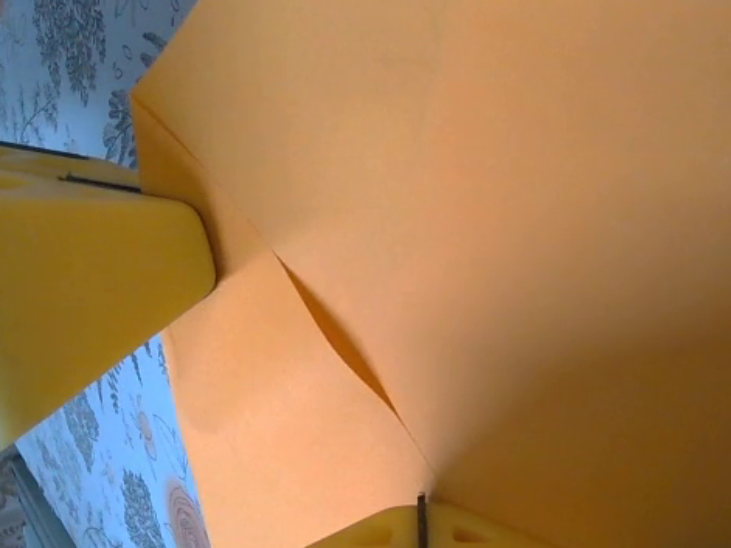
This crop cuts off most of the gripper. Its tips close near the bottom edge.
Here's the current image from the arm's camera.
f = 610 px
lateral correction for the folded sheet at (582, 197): right
